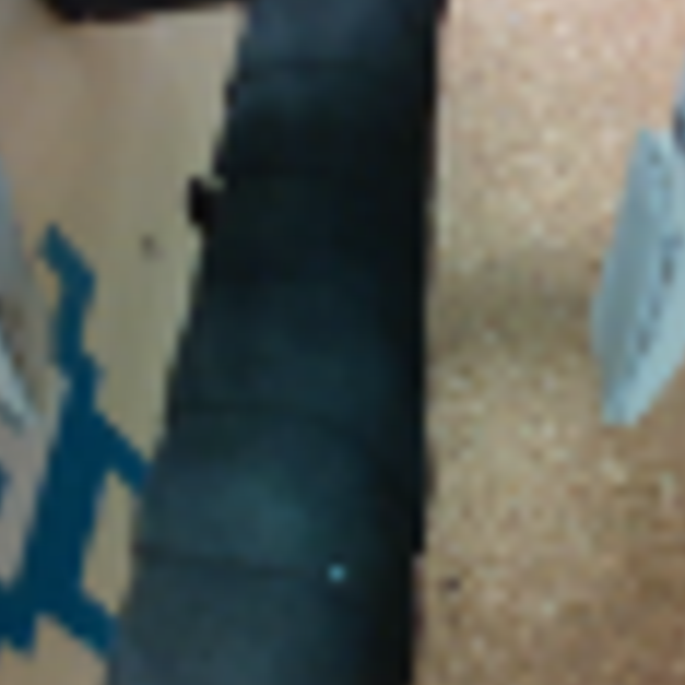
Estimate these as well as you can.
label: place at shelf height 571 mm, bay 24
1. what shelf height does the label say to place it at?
the label says a shelf height of 571 mm.
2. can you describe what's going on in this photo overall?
it's a blurry close view with a wide, dark band running from top to bottom through the middle. on the left there's a pale tan surface with a branching blue shape on it, and on the right a speckled brown surface. a light bluish object pokes in at the right edge.
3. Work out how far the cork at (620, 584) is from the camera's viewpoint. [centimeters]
26.2 centimetres
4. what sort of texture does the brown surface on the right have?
speckled and grainy, like cork
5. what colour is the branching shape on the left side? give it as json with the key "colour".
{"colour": "blue"}
